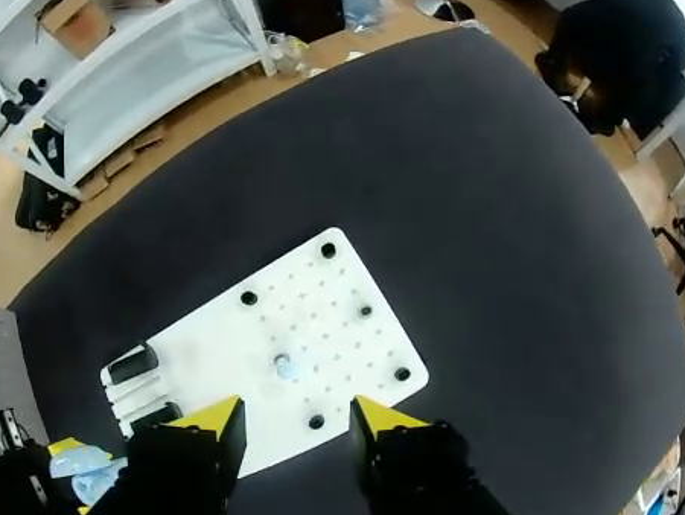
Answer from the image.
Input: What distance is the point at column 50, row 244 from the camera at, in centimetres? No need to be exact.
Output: 115 centimetres
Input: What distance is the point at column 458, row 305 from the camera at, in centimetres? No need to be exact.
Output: 27 centimetres
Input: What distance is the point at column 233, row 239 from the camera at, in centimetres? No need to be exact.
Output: 30 centimetres
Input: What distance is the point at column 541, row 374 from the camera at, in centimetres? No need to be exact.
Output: 25 centimetres
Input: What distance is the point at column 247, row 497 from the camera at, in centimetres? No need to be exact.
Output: 23 centimetres
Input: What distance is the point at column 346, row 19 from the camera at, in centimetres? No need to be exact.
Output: 132 centimetres
